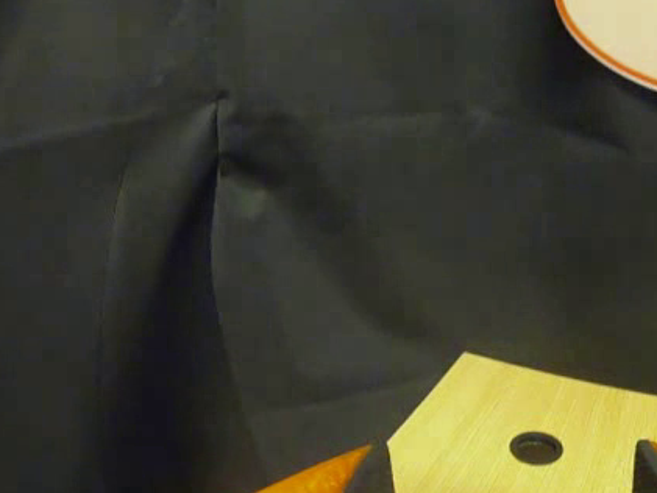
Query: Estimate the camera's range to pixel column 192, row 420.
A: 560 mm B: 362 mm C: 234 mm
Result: A
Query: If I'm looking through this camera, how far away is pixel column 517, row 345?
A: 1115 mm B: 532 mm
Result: B
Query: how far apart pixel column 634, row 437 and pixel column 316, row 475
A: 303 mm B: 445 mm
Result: B
